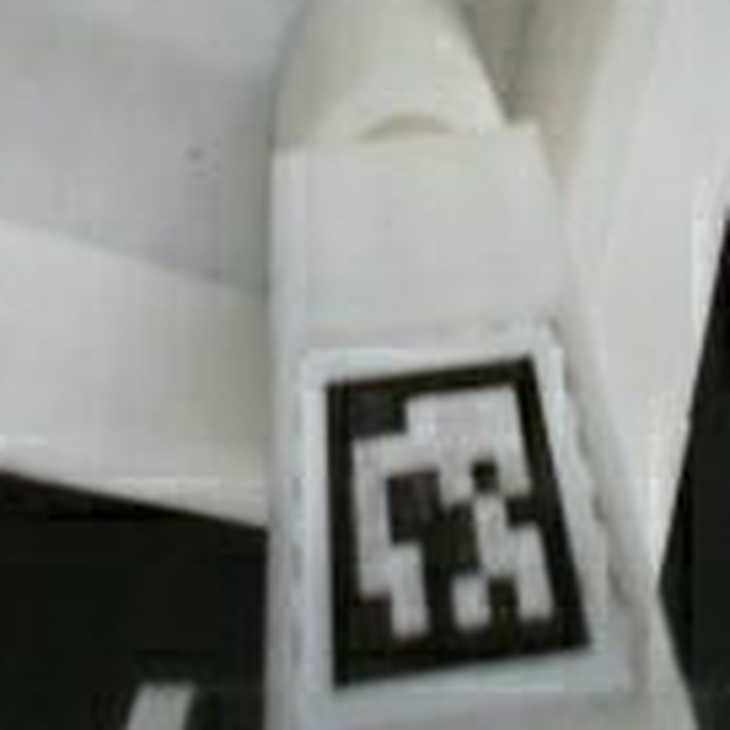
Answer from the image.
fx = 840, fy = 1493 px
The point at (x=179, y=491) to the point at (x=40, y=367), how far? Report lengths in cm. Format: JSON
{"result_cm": 2.1}
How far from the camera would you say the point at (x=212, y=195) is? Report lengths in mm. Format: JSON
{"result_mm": 131}
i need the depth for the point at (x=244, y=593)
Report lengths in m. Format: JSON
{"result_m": 0.149}
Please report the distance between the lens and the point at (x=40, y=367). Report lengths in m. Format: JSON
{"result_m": 0.116}
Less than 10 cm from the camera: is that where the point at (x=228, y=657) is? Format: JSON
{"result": false}
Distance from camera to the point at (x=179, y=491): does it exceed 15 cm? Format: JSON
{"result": false}
